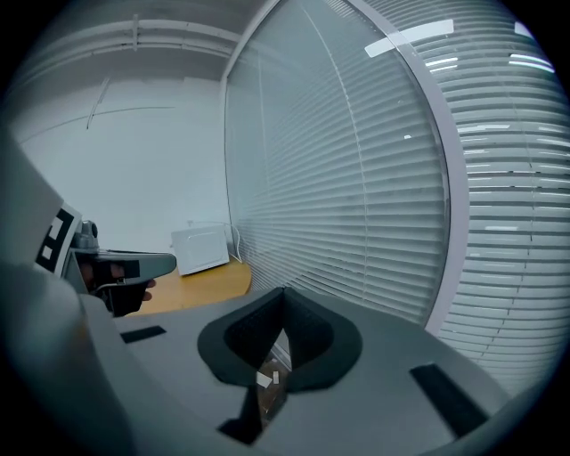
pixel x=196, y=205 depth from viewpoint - 90 cm
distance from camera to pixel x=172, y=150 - 78 cm
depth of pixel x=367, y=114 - 19 cm
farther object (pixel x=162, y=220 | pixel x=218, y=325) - Pixel x=162, y=220
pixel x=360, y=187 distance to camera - 24 cm
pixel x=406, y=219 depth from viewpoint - 18 cm
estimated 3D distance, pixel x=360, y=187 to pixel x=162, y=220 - 119 cm
